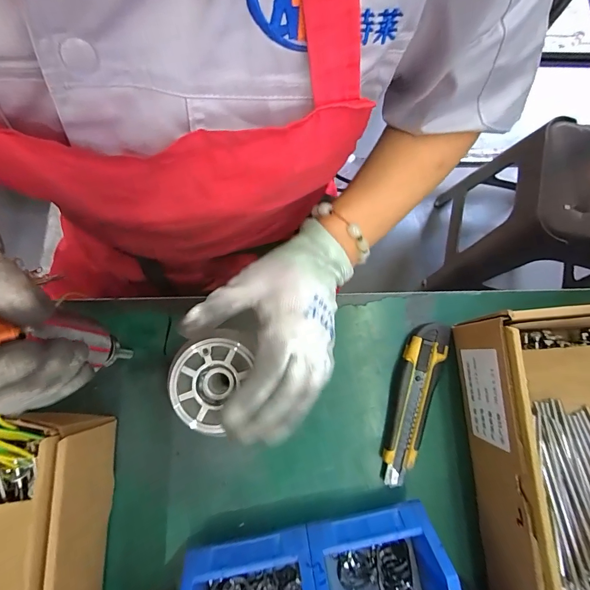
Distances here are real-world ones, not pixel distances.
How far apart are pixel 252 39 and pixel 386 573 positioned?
421mm

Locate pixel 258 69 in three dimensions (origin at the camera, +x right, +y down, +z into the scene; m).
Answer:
(-0.017, -0.108, 0.168)

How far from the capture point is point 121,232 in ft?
0.863

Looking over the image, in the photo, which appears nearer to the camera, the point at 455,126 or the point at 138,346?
the point at 455,126

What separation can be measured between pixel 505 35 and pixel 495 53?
0.011 m

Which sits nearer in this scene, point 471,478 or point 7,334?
point 7,334

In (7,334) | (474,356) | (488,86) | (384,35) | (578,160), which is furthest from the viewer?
(578,160)

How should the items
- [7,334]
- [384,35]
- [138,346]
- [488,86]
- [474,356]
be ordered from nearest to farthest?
[384,35], [7,334], [488,86], [474,356], [138,346]

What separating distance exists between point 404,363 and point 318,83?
270 millimetres

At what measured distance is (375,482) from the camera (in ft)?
1.124

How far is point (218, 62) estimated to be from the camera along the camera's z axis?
0.164 m

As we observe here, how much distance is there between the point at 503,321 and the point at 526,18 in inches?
8.04

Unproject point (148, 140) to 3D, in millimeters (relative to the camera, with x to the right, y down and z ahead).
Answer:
(-82, -86, 196)

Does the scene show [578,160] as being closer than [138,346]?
No

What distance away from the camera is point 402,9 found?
150 mm

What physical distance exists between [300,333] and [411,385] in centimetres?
17.1

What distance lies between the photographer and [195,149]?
19.0 centimetres

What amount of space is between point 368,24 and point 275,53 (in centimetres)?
4.3

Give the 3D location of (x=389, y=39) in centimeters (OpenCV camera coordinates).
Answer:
(4.3, -11.7, 16.1)

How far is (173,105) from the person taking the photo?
181mm

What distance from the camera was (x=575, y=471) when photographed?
1.045 feet

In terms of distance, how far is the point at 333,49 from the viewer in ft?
0.523

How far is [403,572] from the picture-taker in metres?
0.326
